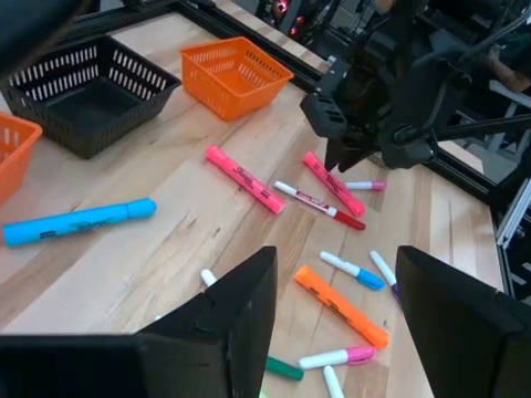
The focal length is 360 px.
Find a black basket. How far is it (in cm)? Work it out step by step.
Pixel: (92, 90)
Edges: (64, 47), (122, 137)
Apparent size = √((122 − 64)² + (137 − 47)²) = 107 px
True size ≈ 12.1 cm
Depth = focal length × true size / apparent size = 360 × 12.1 / 107 = 40.7 cm
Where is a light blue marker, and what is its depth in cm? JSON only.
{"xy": [23, 232], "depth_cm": 28.4}
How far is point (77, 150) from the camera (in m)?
0.36
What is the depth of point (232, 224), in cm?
40.3
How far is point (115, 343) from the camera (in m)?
0.04
